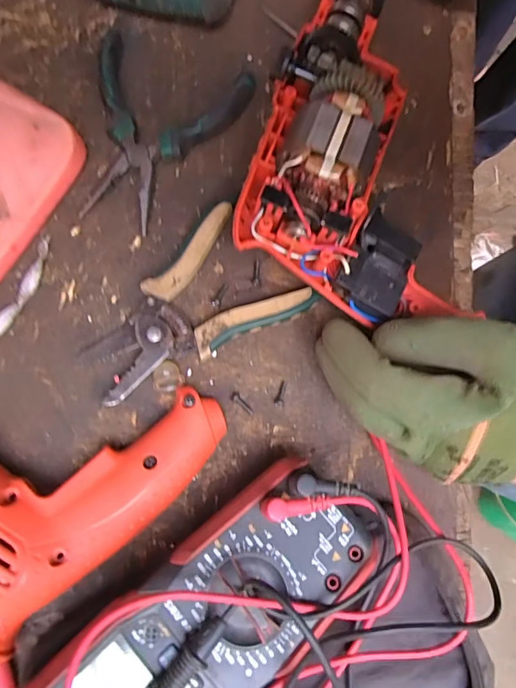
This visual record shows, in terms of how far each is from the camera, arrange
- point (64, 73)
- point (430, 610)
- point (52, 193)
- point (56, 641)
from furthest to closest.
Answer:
point (64, 73), point (52, 193), point (430, 610), point (56, 641)

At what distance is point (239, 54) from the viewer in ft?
1.211

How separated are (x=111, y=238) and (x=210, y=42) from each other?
0.182 meters

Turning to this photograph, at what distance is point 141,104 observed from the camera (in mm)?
354

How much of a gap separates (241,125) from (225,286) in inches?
5.00

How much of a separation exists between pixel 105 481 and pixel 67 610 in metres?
0.077

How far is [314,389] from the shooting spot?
31.0cm

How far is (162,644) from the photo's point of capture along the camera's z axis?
227 mm

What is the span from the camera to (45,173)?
0.310 meters

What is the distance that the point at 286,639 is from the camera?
0.236m

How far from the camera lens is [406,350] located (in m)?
0.263

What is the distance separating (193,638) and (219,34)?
0.411m

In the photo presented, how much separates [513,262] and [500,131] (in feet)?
1.678

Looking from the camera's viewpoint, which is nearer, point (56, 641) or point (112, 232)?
point (56, 641)

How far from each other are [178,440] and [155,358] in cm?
5.4

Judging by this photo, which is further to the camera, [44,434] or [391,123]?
[391,123]

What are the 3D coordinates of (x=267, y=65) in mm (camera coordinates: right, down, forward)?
(8, -218, 368)

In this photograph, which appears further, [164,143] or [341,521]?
[164,143]

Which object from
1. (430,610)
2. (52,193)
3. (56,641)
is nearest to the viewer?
(56,641)

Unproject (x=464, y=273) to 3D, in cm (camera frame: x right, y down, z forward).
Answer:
(15.3, -5.2, 34.8)

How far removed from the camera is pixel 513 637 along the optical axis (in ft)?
3.454

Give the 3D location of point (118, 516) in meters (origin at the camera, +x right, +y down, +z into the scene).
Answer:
(-0.078, 0.096, 0.261)

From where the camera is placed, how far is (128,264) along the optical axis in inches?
12.70
